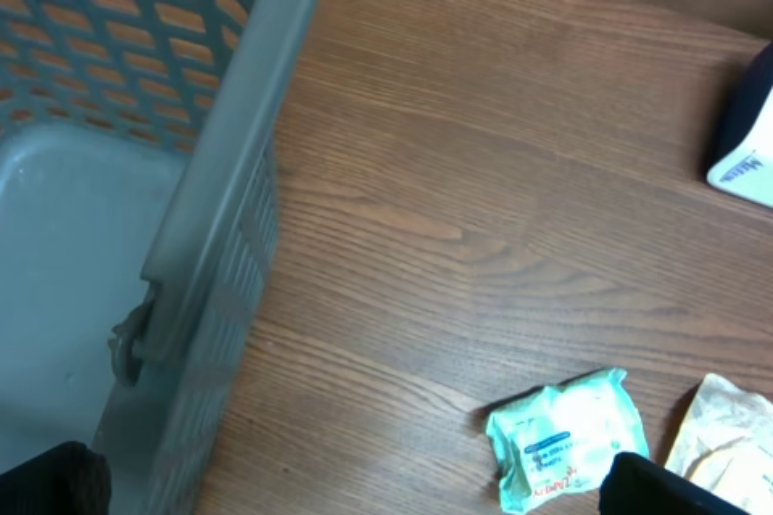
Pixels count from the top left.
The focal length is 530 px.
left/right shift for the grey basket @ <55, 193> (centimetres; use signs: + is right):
-22.5
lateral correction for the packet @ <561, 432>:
right
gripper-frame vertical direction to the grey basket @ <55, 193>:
down
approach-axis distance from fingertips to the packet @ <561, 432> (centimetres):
21.5
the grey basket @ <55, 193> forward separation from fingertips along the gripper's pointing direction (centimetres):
31.9
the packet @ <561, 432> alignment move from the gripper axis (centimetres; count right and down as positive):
14.9, 17.8
